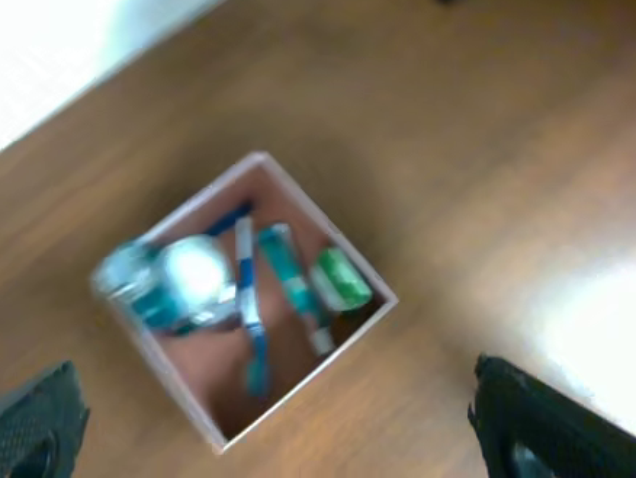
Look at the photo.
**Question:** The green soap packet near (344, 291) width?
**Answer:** 6cm

